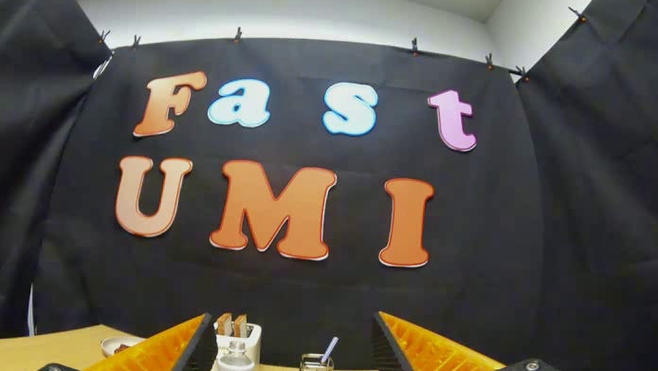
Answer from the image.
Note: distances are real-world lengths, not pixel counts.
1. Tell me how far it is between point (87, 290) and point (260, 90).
Roughly 39.1 in
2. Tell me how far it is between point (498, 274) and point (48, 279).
Roughly 58.8 in
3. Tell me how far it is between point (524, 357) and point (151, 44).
Roughly 82.8 in
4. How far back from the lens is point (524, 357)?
Roughly 28.1 in
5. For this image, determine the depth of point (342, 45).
Roughly 44.6 in
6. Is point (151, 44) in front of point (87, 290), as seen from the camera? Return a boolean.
False
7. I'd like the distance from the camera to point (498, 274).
Roughly 31.8 in
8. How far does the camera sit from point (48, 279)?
Roughly 27.7 in
